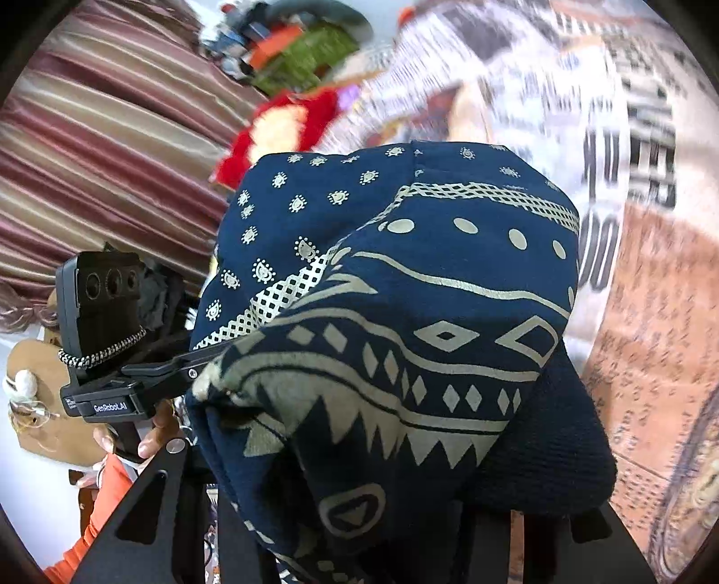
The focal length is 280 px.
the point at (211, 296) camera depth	15.2 centimeters
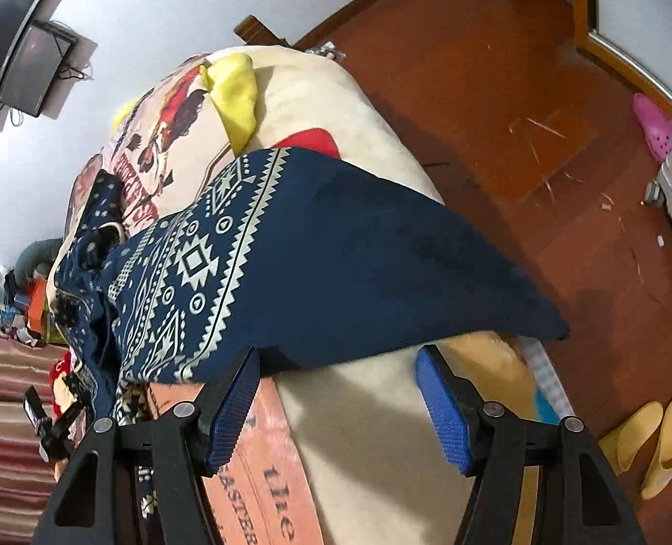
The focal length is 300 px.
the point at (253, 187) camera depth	16.7 centimeters
